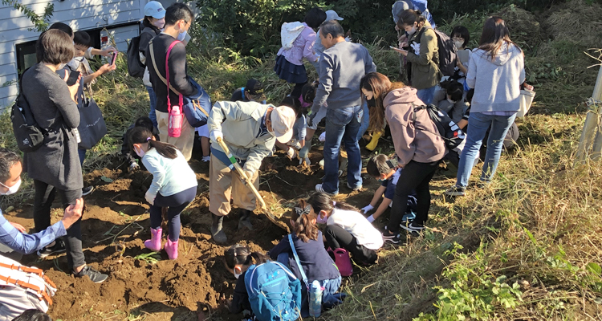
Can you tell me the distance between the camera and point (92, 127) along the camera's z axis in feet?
16.1

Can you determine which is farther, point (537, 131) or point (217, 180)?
point (537, 131)

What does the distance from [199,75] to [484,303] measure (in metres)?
6.46

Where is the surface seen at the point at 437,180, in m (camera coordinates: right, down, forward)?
(1.69, 0.24, 5.82)

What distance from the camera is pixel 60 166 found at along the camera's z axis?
12.4 ft

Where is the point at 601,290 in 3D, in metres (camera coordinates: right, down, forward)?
(1.95, 0.84, 3.06)

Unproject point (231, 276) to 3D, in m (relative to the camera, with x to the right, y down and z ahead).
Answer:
(-0.67, 1.12, 4.54)

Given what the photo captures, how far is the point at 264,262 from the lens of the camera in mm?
3777

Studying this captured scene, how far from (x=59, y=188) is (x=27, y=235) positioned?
0.81 metres

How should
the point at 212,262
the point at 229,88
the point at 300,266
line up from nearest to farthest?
1. the point at 300,266
2. the point at 212,262
3. the point at 229,88

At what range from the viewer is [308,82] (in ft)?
22.6

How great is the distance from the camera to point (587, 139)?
4.29 m

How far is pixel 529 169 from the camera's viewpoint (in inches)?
180

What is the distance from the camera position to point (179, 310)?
411 centimetres

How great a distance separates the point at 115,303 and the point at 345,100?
3.01 m

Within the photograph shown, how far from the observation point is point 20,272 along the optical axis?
2.98 meters

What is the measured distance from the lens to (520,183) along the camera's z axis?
4.21m

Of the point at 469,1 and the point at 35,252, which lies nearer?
the point at 35,252

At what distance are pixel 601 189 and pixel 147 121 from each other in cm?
465

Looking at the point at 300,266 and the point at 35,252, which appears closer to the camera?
the point at 300,266

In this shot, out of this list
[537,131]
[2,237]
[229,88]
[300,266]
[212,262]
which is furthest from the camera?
[229,88]

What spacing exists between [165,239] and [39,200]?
4.14 ft

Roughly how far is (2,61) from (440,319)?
339 inches
